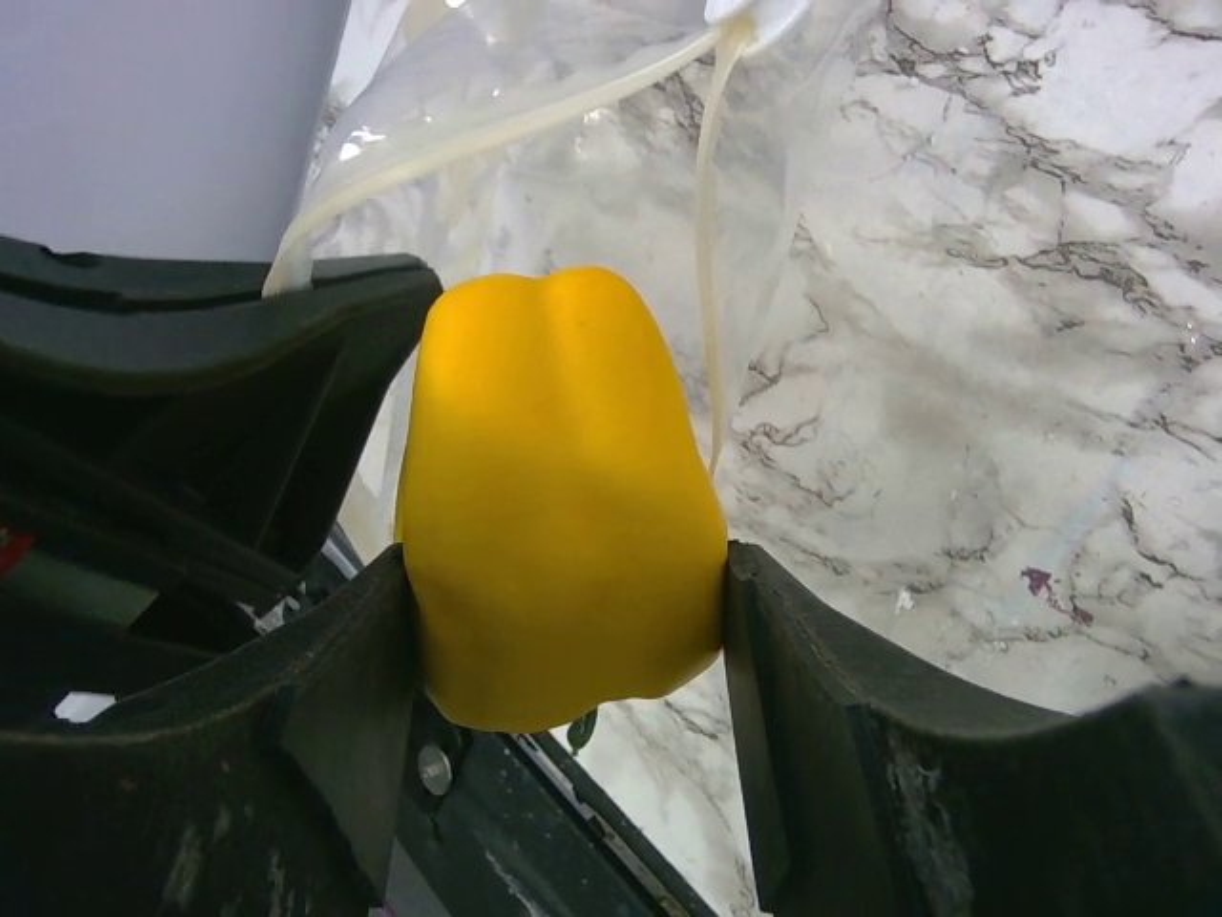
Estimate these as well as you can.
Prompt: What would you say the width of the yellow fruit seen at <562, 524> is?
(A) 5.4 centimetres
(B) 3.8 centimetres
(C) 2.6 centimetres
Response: (A)

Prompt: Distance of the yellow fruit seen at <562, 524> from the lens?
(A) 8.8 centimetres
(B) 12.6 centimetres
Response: (B)

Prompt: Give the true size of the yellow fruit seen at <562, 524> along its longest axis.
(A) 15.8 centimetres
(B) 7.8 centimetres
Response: (B)

